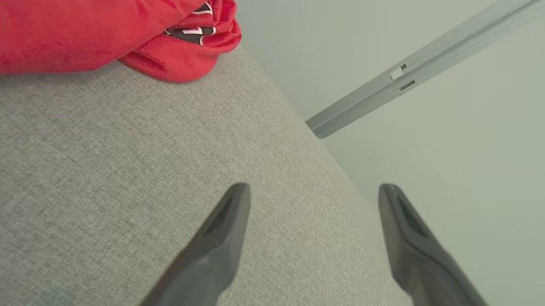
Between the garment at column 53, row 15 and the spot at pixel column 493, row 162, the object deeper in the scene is the spot at pixel column 493, row 162.
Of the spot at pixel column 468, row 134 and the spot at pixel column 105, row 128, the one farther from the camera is the spot at pixel column 468, row 134.
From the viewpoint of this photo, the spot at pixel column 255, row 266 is 21.4 cm away.
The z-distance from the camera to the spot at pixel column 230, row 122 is 27.1 cm.
